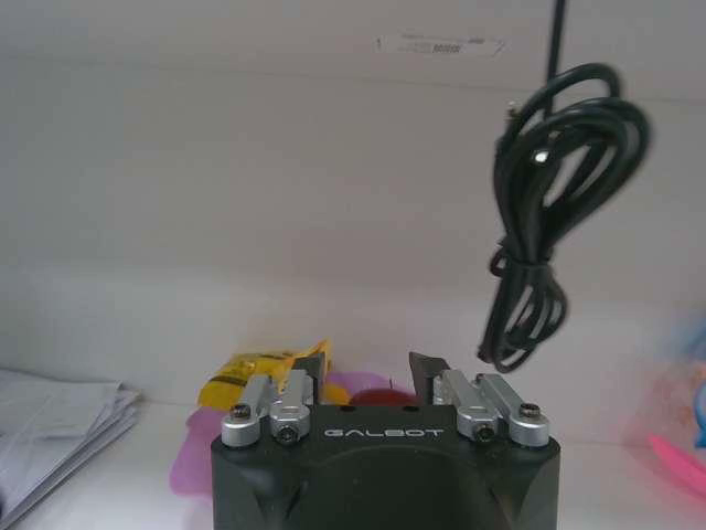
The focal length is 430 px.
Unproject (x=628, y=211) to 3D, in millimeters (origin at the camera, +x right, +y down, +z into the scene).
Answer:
(282, -58, 430)

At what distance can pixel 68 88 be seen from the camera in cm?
43.1

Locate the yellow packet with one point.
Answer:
(255, 371)

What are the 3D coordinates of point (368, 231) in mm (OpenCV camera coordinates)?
(22, -39, 454)

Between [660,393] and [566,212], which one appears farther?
[660,393]

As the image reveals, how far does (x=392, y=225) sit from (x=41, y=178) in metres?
0.373

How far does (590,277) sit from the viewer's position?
446mm

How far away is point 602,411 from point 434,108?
38.6 cm

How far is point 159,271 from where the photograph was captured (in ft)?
1.553

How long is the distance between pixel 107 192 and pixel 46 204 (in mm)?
70

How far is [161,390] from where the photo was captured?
0.510 m

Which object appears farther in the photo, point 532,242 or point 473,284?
point 473,284

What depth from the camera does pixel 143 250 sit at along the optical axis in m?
0.468

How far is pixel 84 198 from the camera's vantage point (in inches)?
17.93

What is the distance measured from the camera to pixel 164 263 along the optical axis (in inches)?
18.54

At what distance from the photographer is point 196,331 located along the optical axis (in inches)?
19.31

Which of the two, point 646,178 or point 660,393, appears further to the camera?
point 660,393

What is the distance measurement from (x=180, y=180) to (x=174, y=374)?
0.226m
